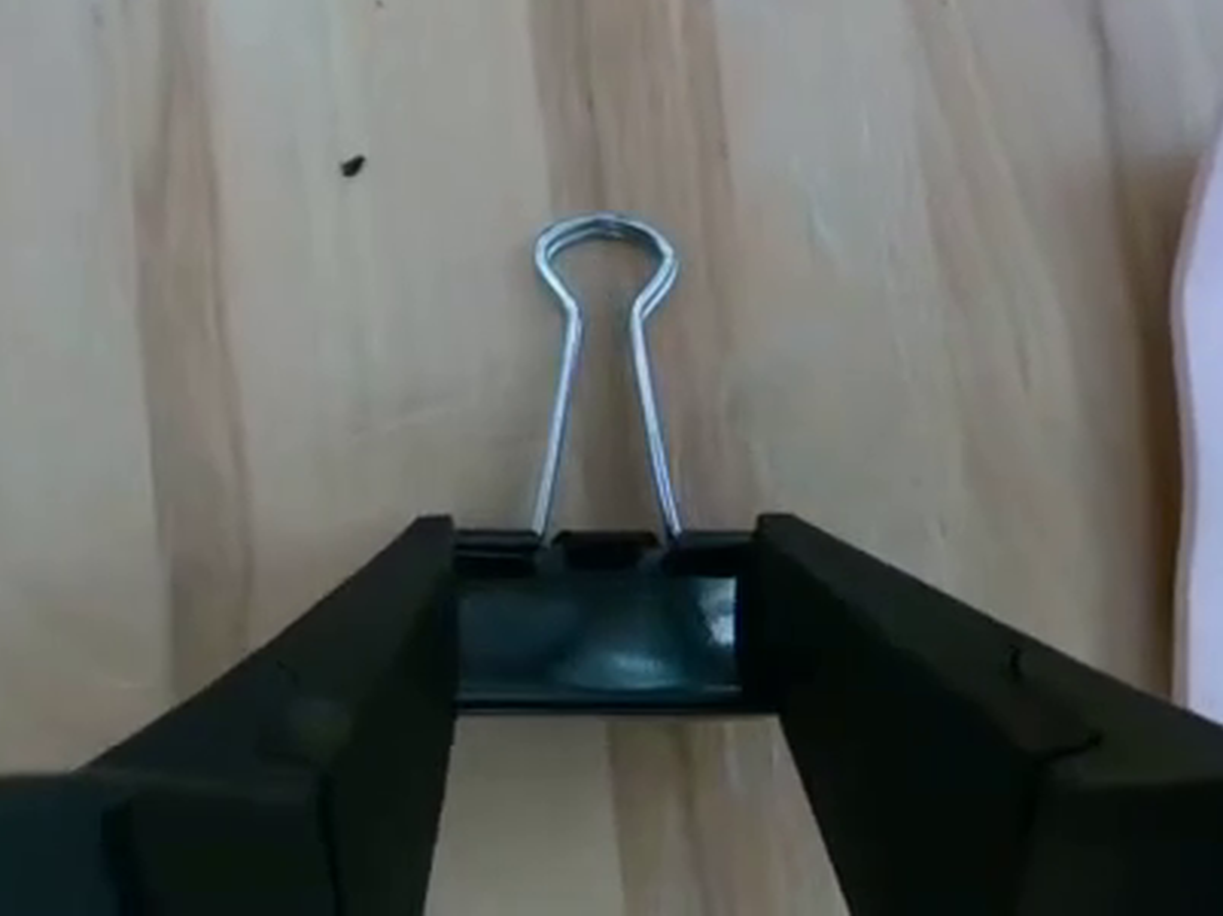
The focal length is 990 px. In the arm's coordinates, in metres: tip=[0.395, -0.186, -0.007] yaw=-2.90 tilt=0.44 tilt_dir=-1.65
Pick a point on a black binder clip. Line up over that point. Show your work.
Black binder clip: pixel (597, 634)
Going straight down, the gripper lands at: (598, 550)
Error right in the picture ≈ -0.003 m
Error up in the picture ≈ -0.007 m
Picture right, in the arm's axes = (cos(yaw), sin(yaw)) = (cos(-2.90), sin(-2.90)) = (-0.971, -0.239)
Picture up, in the arm's axes = (-sin(yaw), cos(yaw)) = (0.239, -0.971)
Move = error right · picture right + error up · picture up = -0.003 · (-0.971, -0.239) + (-0.007) · (0.239, -0.971) = (0.001, 0.008) m
New position = tip + move = (0.395, -0.186) + (0.001, 0.008) = (0.396, -0.178) m
Distance to move = √(0.001² + 0.008²) = 0.008 m
Lined up to begin with (within 0.02 m)? 0.008 < 0.02, so yes
